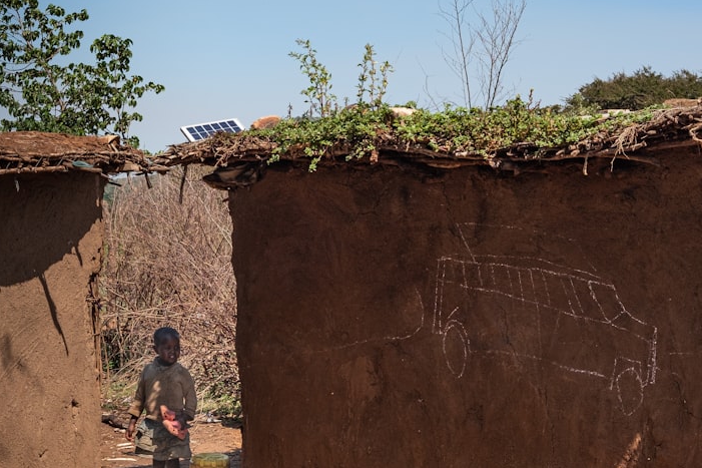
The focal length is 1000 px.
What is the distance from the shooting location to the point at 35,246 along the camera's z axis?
250 inches

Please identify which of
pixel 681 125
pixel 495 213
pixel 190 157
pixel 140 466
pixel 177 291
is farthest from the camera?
pixel 177 291

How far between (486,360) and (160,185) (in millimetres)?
9918

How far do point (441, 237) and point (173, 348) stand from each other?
2.36 m

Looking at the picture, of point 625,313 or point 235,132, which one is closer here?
point 625,313

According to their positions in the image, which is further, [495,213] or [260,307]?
[260,307]

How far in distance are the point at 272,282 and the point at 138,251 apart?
6.50 m

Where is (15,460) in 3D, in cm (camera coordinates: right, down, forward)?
(-203, 138, 614)

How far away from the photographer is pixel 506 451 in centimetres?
588

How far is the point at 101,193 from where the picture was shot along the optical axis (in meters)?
6.80

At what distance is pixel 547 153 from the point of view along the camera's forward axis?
5505 mm

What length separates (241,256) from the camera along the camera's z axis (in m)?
7.34

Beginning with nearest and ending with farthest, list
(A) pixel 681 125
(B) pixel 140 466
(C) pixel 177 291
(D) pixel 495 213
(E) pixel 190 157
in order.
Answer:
(A) pixel 681 125
(D) pixel 495 213
(E) pixel 190 157
(B) pixel 140 466
(C) pixel 177 291

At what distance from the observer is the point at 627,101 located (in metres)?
11.9

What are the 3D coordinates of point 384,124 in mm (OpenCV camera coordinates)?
(209, -685, 6301)

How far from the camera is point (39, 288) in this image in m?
6.37

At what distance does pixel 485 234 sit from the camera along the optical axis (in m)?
5.99

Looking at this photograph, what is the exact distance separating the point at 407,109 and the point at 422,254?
97cm

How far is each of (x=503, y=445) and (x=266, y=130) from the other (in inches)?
105

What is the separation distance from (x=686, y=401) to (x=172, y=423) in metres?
3.76

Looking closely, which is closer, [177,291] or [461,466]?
[461,466]

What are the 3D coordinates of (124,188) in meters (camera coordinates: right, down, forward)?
(-3.41, -0.68, 15.31)

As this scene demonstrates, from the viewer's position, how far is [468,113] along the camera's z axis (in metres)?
6.04
